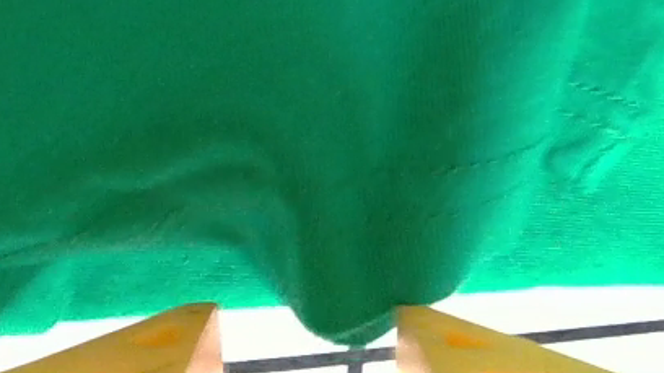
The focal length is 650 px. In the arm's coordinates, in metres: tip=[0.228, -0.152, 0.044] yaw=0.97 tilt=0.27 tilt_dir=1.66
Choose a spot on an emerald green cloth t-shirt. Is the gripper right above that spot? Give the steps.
Emerald green cloth t-shirt: pixel (345, 15)
Going straight down, the gripper lands at: (292, 293)
Error right in the picture ~ 0.011 m
Error up in the picture ~ 0.044 m
Picture right, in the arm's axes = (cos(yaw), sin(yaw)) = (cos(0.97), sin(0.97)) = (0.565, 0.825)
Picture up, in the arm's axes = (-sin(yaw), cos(yaw)) = (-0.825, 0.565)
Move = error right * picture right + error up * picture up = 0.011 * (0.565, 0.825) + 0.044 * (-0.825, 0.565) = (-0.030, 0.034) m
Target = tip + move = (0.228, -0.152) + (-0.030, 0.034) = (0.198, -0.118) m
Length of the move = sqrt((-0.030)**2 + 0.034**2) = 0.045 m
Lined up (within 0.02 m)? 0.045 >= 0.02, so no
